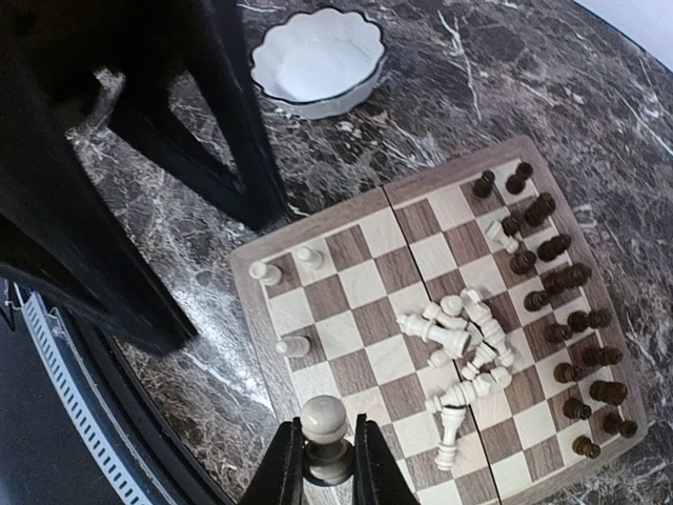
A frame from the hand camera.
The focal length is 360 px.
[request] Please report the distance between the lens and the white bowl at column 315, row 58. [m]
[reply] Somewhere near 0.358 m.
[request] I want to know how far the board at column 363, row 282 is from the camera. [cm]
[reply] I'd say 27.4 cm.
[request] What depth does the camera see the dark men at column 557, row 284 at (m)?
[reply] It's 0.226 m away.
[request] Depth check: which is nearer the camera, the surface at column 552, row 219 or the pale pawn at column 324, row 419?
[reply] The pale pawn at column 324, row 419 is nearer the lens.
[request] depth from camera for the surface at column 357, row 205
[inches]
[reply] Roughly 11.4 in from the viewpoint.
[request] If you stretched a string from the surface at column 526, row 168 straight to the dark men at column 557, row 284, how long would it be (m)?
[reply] Around 0.089 m, point to point.
